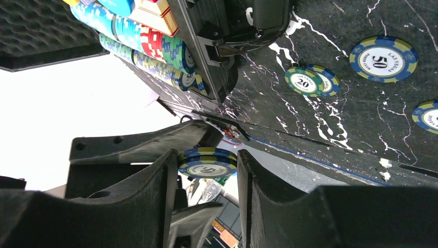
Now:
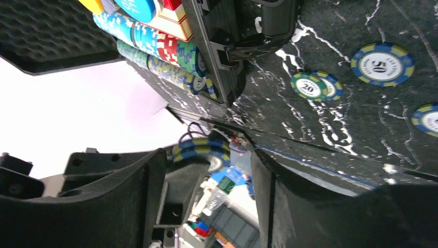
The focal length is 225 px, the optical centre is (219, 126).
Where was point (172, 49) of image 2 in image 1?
[157, 44]
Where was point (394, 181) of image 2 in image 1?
[390, 174]
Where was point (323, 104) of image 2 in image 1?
[319, 99]
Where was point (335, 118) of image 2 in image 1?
[331, 113]
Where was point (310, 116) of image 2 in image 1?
[305, 111]
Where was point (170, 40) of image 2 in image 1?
[155, 34]
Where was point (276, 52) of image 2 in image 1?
[269, 46]
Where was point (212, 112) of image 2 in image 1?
[204, 105]
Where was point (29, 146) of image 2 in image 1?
[15, 145]
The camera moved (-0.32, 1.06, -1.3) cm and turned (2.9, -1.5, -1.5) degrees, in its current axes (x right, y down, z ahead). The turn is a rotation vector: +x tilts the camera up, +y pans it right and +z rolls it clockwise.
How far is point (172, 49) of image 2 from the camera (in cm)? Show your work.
Match in image 1: (157, 44)
Lens distortion: small
Corrected for the turn = (157, 44) rotated by (-2.9, 1.5, 1.5) degrees = (166, 56)
Disparity in y = 56 - 49 = 7 px, too small to triangulate
Depth by eye: about 22.5 cm
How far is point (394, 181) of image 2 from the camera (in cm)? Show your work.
Match in image 1: (390, 174)
Lens distortion: small
Corrected for the turn = (390, 174) rotated by (-2.9, 1.5, 1.5) degrees = (400, 192)
Disparity in y = 192 - 181 = 11 px
Pixels from centre = 192 - 126 = 66 px
Depth = (focal length * move down - pixels from centre * move ahead) / disparity = (225 * 1.06 - 66 * (-1.3)) / 11 = (238.5 - (-85.8)) / 11 = 324.3 / 11 = 29.5 cm
